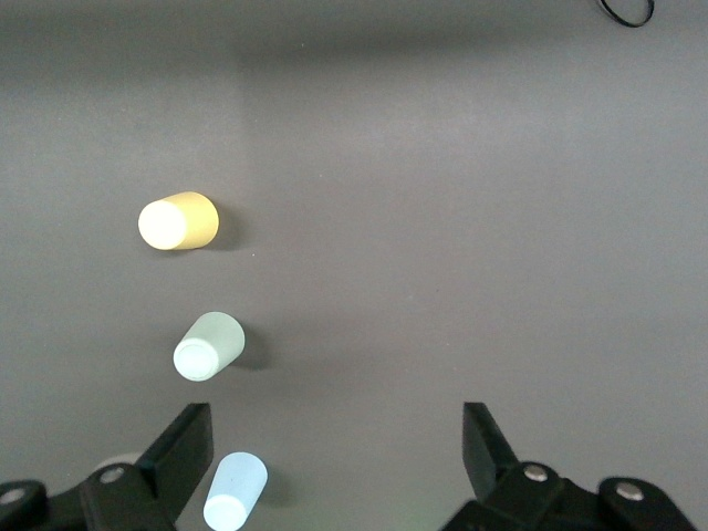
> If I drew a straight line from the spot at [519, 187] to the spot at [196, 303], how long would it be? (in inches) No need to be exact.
18 inches
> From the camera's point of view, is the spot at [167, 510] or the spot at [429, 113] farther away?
the spot at [429, 113]
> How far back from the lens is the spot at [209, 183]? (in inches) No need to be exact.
22 inches
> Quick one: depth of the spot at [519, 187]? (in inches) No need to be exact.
22 inches
